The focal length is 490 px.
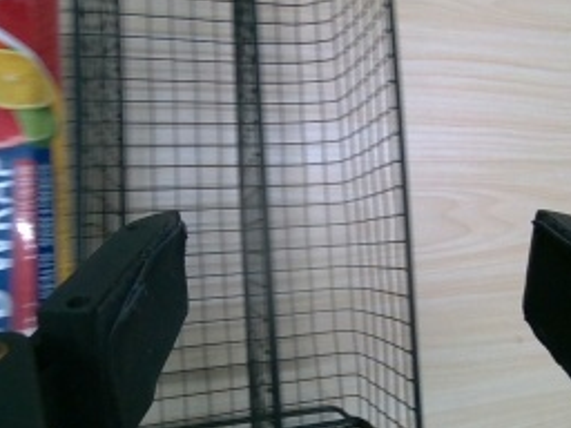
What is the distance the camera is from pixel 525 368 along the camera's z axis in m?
0.363

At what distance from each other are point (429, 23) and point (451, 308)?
21.7 cm

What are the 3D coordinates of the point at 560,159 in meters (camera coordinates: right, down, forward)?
(0.227, -0.045, 0.385)

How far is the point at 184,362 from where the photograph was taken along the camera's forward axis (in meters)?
0.309

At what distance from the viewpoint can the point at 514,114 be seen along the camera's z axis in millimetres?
378

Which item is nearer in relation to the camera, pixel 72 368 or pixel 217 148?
pixel 72 368

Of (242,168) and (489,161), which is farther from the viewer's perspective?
(489,161)

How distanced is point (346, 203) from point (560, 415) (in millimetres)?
241

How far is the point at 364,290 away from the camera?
33.8 centimetres

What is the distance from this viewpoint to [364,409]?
333mm

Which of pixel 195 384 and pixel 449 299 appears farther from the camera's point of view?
pixel 449 299

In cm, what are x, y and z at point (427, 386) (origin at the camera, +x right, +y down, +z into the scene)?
(10.2, 12.4, 34.4)

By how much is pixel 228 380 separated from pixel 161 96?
0.189 metres

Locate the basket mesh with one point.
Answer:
[248, 166]

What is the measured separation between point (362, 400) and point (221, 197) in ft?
0.556

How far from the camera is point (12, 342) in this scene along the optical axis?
0.213 feet

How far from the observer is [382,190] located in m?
0.345

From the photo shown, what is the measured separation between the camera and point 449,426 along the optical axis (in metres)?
0.346
